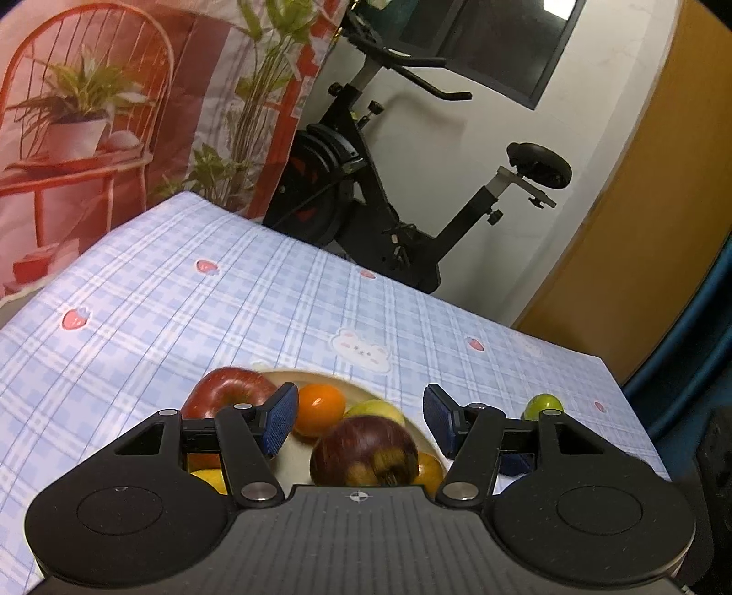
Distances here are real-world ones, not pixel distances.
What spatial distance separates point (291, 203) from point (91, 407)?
3.724 ft

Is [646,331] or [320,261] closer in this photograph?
[320,261]

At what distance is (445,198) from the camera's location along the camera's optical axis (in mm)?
1262

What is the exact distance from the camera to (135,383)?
0.671ft

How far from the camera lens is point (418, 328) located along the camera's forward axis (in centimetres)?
42.1

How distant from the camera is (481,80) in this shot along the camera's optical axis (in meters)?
1.048

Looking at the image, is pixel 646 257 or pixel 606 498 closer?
pixel 606 498

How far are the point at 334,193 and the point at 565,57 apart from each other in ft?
3.429

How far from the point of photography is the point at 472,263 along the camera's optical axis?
4.288ft

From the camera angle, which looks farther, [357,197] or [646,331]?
[357,197]

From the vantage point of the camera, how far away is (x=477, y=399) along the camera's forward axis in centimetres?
35.2

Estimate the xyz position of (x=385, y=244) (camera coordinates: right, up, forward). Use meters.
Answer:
(0.085, 0.215, 1.121)

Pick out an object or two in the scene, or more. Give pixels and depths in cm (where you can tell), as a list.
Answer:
- black exercise bike [366, 183]: 108.7 cm
- tan wooden door [641, 229]: 50.9 cm
- glossy dark red apple [227, 394]: 16.9 cm
- small round green fruit [543, 406]

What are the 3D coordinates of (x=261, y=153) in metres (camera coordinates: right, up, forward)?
(-0.305, 0.479, 0.946)

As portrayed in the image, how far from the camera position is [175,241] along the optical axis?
35.9 cm

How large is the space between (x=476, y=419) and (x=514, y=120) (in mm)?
1302

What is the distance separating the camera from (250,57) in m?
0.671

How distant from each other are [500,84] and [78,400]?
148.9cm
